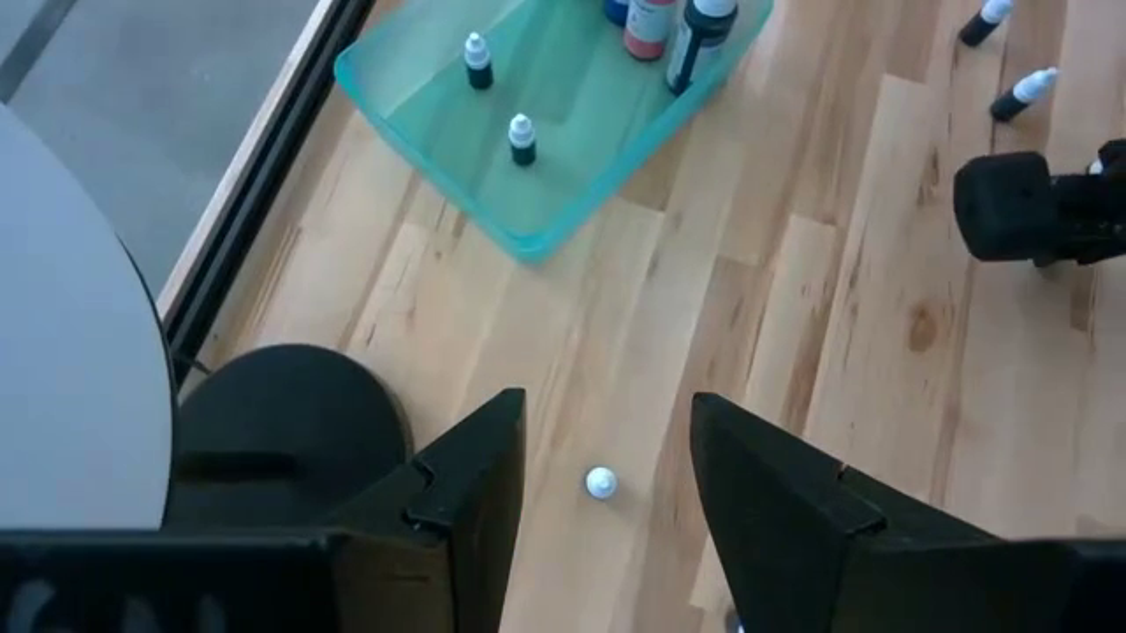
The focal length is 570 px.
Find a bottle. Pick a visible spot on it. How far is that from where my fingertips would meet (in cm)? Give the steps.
Where the fingertips would meet: at (619, 421), depth: about 11.0 cm
Bottle: at (701, 46), depth: about 38.9 cm
Ahead = object depth - fingertip depth = 38.9 - 11.0 = 27.9 cm
Right of the fingertips: about 8.2 cm
Down from the fingertips: about -20.8 cm
Straight-line distance = sqrt(ahead^2 + right^2 + down^2) = sqrt(27.9^2 + 8.2^2 + (-20.8)^2) = 35.8 cm
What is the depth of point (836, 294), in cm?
40.4
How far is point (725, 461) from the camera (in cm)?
8.8
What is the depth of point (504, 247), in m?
0.408
